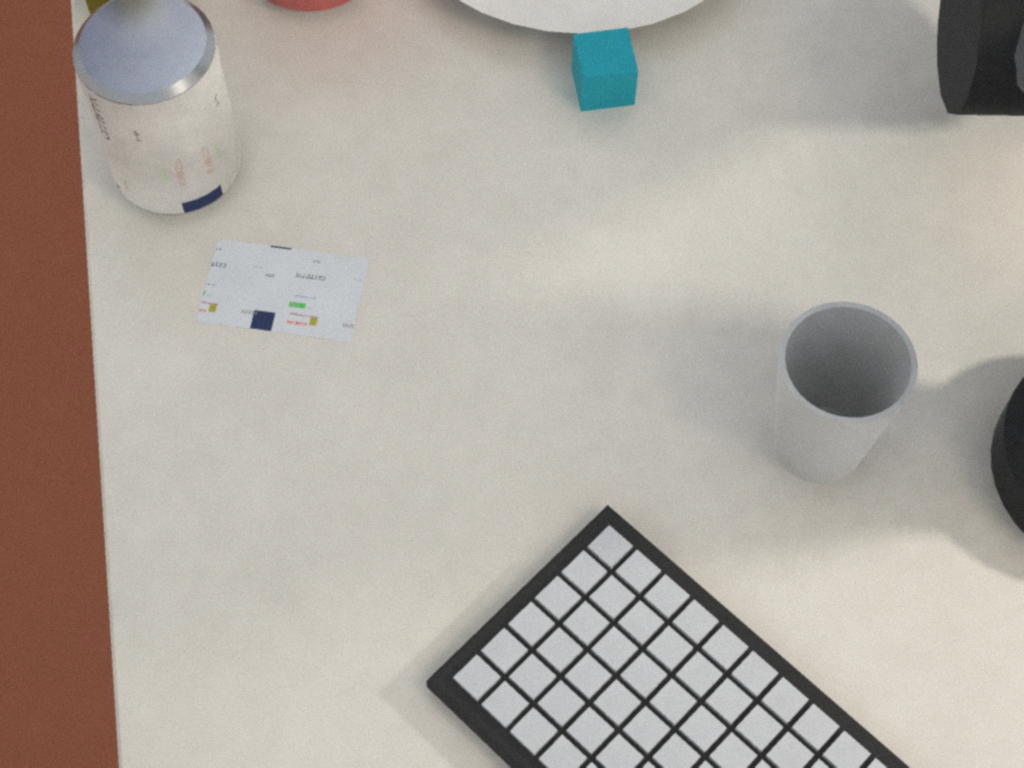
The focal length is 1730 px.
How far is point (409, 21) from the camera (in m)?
1.04
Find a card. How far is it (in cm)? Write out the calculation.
Location: (283, 290)
Edge pixels: (207, 280), (359, 300)
Apparent size = √((359 - 207)² + (300 - 280)²) = 153 px
Real size ≈ 8.6 cm
Depth = focal length × real size / apparent size = 1730 × 8.6 / 153 = 97.2 cm
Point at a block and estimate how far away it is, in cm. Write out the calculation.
Location: (604, 69)
Edge pixels: (599, 31), (609, 107)
Apparent size = √((609 - 599)² + (107 - 31)²) = 77 px
Real size ≈ 4.3 cm
Depth = focal length × real size / apparent size = 1730 × 4.3 / 77 = 96.6 cm
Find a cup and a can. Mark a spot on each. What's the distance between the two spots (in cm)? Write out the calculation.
Cup: at (842, 381), depth ≈ 89.7 cm
Can: at (159, 103), depth ≈ 88.6 cm
Difference across the image ≈ 37.9 cm
Depth difference = 89.7 - 88.6 = 1.1 cm
Straight-line distance = √(difference across the image² + depth difference²) = √(37.9² + 1.1²) = 37.9 cm
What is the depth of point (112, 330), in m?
0.94
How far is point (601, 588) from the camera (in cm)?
85.7
